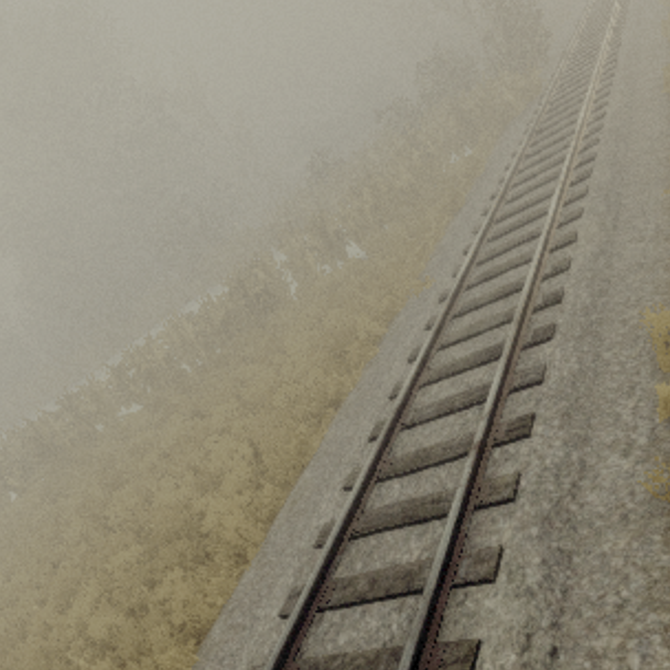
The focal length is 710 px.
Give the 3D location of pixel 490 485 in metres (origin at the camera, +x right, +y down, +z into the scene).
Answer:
(1.54, 1.52, 6.85)

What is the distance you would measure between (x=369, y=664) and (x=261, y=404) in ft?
33.1

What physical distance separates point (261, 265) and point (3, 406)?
24.1 metres

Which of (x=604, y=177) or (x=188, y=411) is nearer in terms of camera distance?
(x=604, y=177)

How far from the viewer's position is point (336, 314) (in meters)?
17.2

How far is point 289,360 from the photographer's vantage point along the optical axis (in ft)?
51.5

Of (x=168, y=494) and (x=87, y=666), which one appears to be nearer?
(x=87, y=666)

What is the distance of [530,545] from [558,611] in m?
0.76

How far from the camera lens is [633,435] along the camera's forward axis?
665cm

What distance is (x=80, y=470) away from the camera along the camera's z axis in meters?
18.6

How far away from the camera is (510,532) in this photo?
6.14 meters

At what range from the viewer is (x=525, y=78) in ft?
84.1

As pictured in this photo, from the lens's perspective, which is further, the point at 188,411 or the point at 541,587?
the point at 188,411

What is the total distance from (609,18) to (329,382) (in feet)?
78.6

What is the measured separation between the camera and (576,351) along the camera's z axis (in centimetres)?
851

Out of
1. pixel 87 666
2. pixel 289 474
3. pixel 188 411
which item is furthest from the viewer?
pixel 188 411

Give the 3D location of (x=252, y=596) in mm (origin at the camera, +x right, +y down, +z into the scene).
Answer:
(-994, 3136, 8014)

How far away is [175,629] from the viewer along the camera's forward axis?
9458 mm

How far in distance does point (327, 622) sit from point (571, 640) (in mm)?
2486

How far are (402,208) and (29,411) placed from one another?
2834 cm

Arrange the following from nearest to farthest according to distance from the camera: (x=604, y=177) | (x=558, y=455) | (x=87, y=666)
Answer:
(x=558, y=455)
(x=87, y=666)
(x=604, y=177)

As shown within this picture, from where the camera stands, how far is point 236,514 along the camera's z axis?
9608 mm

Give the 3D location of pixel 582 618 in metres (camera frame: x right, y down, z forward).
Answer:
(1.87, 2.14, 5.02)
